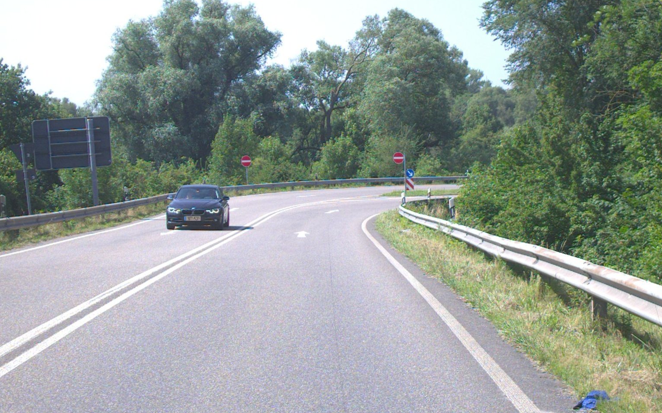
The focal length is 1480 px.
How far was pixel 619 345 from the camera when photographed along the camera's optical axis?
555 inches

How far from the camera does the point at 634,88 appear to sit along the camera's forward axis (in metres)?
63.9

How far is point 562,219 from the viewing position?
43308 mm

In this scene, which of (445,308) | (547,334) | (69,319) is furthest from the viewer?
(445,308)

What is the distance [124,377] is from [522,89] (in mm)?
58896

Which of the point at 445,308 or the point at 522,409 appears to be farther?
the point at 445,308

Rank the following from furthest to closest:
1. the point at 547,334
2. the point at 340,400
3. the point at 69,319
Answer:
the point at 69,319
the point at 547,334
the point at 340,400

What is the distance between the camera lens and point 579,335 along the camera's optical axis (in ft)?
47.3

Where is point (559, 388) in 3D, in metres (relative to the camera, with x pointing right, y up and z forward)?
(1.70, -1.35, 11.10)

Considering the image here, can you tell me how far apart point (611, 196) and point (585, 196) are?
1028mm

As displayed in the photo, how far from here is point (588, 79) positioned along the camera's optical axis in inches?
2730

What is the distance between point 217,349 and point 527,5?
6008cm

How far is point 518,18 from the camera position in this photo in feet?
226

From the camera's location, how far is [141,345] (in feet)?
44.7

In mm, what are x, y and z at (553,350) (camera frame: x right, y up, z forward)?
(1868, -1207, 12501)

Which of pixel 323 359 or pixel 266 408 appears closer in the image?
pixel 266 408

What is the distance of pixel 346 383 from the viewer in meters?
11.2

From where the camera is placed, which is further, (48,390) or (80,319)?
(80,319)

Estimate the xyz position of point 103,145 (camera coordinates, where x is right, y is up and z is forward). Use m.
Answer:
(-8.76, 2.31, 57.00)

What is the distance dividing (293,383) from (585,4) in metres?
59.2

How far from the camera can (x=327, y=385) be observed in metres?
11.1

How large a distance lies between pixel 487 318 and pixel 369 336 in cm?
246

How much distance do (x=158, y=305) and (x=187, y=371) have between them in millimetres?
6001
